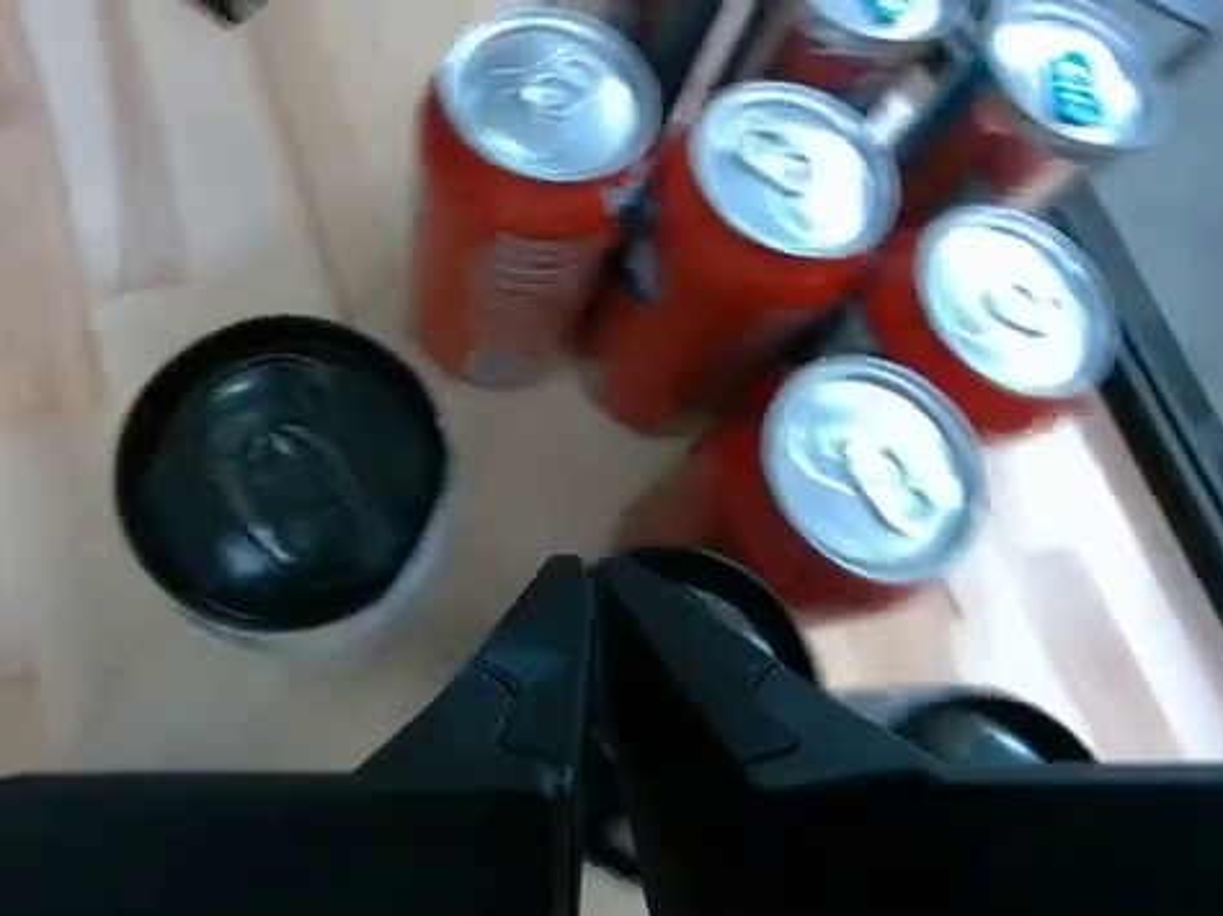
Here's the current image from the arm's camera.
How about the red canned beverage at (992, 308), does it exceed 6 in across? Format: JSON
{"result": false}
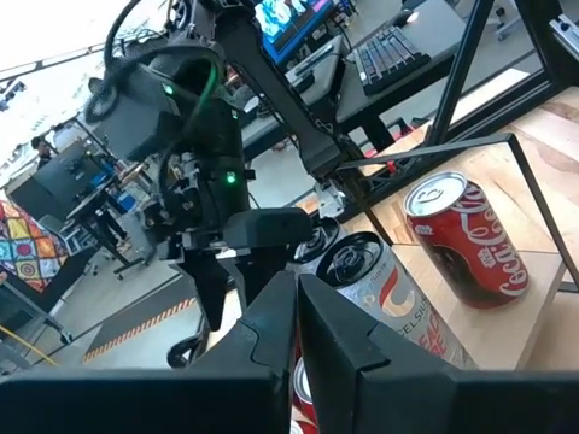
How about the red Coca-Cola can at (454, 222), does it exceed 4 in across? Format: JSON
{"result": false}
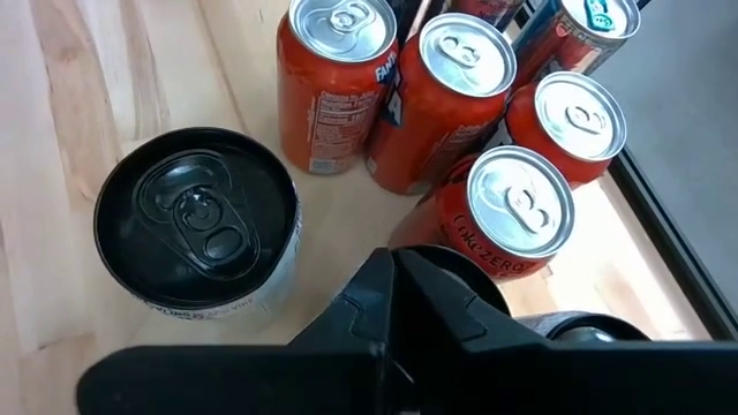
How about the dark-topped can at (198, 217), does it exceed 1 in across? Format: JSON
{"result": true}
